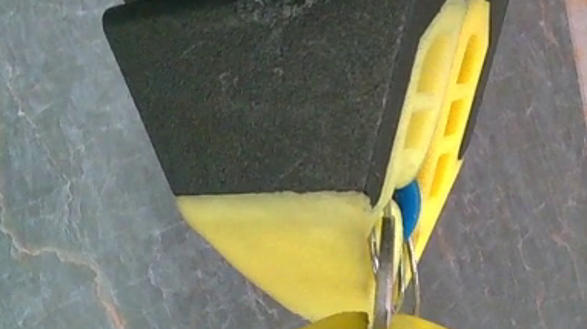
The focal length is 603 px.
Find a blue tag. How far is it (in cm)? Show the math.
Position in the image: (406, 206)
Endpoints: (407, 183), (407, 239)
Span in pixels = 239 - 183 = 56 px
Actual span: about 1.0 cm
Depth = focal length * actual span / span in pixels = 603 * 1.0 / 56 = 10.8 cm
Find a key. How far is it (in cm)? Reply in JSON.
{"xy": [388, 279], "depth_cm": 8.7}
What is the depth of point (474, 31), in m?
0.110
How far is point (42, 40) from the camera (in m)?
0.370
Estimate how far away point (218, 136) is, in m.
0.095
